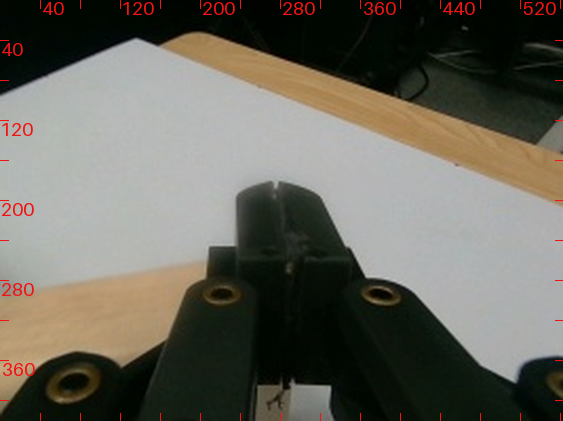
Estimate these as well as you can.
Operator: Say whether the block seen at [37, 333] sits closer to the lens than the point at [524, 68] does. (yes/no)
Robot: yes
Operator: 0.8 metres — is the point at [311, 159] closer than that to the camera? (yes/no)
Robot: yes
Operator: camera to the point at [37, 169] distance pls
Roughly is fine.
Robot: 0.36 metres
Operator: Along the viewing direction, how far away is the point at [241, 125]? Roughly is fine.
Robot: 0.41 metres
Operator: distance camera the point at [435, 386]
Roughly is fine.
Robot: 0.05 metres
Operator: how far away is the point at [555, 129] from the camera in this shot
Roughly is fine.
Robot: 1.50 metres
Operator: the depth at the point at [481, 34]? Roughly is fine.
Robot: 1.91 metres
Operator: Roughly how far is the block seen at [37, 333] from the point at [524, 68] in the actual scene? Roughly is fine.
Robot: 2.02 metres
